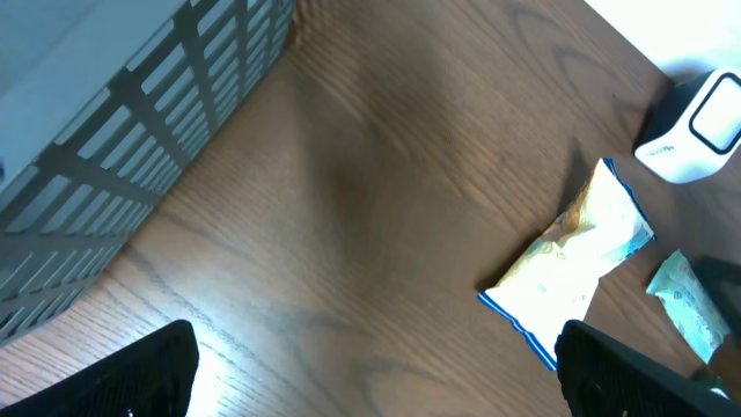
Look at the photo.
Prompt: How far ahead along the tool axis is the packet at [541, 294] from the TCP? Roughly is fine.
Response: Around 25cm

Prompt: How far across, left or right, is the packet at [541, 294] from the jaws? Roughly is fine.
Response: 18cm right

